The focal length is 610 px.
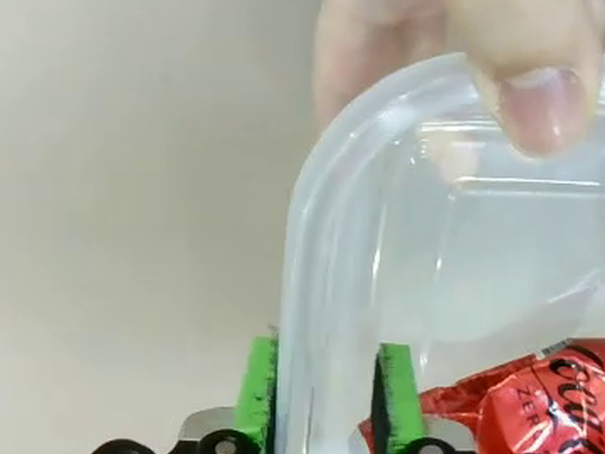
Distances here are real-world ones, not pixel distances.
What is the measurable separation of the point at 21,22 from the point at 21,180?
10.7cm

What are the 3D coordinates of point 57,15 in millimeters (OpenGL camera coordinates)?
(-153, 133, -346)

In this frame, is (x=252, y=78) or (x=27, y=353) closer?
(x=252, y=78)

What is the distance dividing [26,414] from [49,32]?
0.30 m

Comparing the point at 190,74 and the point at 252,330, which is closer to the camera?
the point at 190,74

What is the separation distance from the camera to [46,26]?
0.35m

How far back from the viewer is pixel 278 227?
1.263 feet

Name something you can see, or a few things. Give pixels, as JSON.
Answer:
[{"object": "crushed red can", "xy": [563, 402]}, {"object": "clear tub", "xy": [320, 244]}]

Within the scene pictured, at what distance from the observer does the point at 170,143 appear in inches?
14.58

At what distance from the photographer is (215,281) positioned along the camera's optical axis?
1.313 feet

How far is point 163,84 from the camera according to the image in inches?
14.10

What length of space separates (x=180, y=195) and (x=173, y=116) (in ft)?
0.17

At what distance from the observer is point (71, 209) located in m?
0.39

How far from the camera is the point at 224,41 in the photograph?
1.140 ft

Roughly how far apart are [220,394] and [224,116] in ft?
0.66

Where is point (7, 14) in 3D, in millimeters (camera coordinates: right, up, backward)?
(-190, 138, -346)

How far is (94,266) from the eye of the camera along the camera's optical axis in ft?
1.32
